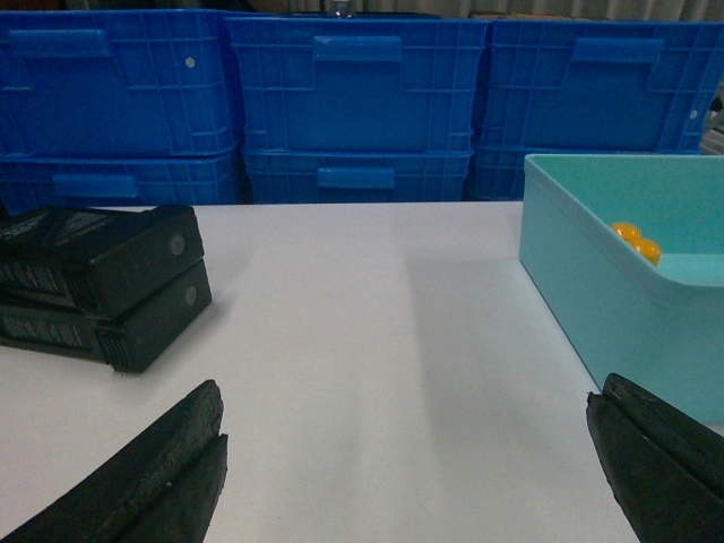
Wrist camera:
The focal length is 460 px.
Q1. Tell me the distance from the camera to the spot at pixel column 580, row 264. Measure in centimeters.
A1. 30.6 centimetres

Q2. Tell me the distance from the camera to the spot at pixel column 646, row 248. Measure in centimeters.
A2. 34.1 centimetres

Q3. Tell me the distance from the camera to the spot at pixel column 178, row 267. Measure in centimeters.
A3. 32.0 centimetres

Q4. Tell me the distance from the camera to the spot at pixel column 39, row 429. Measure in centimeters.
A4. 26.2 centimetres

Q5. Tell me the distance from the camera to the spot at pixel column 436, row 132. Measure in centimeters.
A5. 58.6 centimetres

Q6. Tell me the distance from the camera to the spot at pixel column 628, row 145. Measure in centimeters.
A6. 61.9 centimetres

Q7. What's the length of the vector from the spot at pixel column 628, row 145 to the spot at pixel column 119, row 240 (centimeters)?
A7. 63.0 centimetres

